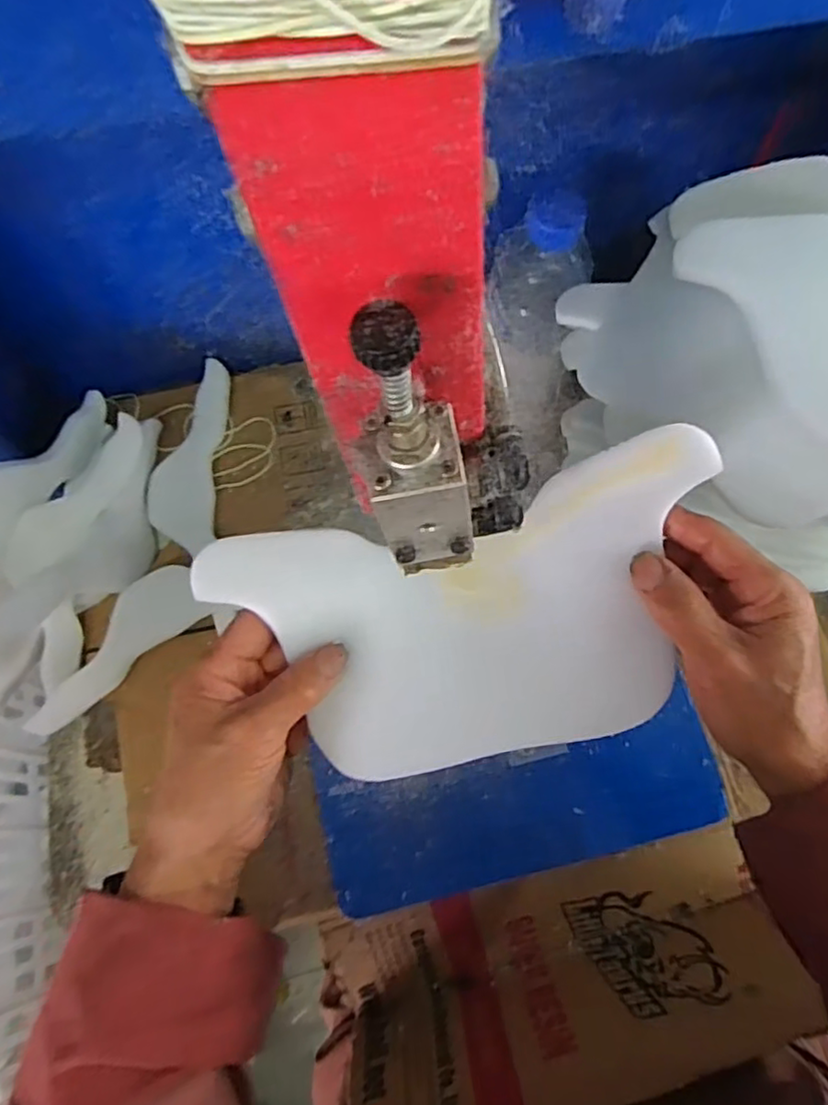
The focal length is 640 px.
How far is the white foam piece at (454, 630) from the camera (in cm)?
32.8
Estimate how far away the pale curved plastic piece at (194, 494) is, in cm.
58.3
